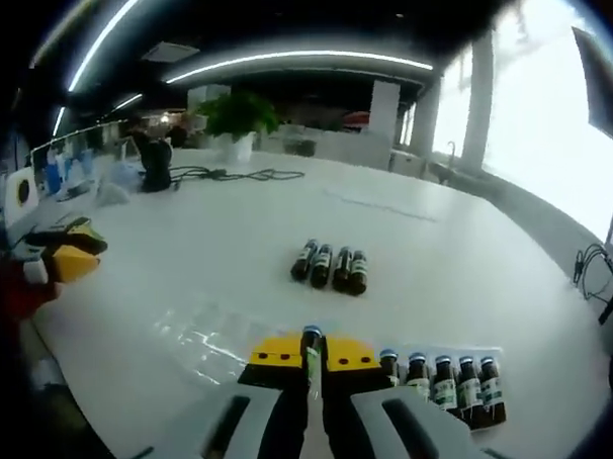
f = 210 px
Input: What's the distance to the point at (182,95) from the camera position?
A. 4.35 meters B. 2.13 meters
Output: A
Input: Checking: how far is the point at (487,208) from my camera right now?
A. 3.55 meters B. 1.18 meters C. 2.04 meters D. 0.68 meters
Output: D
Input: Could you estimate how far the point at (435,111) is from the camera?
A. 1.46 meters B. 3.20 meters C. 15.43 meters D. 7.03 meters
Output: B
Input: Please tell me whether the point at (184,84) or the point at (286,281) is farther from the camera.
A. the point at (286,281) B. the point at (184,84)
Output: B
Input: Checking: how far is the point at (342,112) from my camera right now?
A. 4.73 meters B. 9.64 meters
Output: A
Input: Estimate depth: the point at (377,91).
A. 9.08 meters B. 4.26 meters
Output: B
